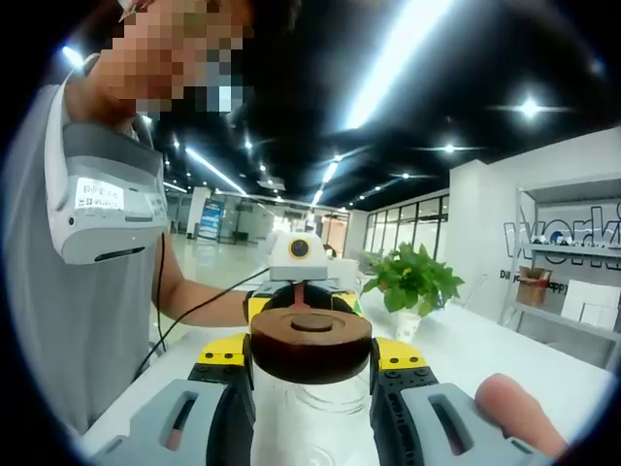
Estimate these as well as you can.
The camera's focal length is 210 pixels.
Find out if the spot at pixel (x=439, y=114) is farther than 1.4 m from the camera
yes
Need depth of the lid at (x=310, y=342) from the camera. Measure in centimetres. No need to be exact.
Depth: 9 cm.
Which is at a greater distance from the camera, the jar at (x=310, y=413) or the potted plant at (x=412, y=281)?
The potted plant sits farther back.
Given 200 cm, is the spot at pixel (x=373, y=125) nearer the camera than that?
no
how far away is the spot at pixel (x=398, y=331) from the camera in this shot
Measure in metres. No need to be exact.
Around 0.55 m.
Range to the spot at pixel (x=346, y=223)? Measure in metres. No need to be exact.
Estimated at 5.73 m.
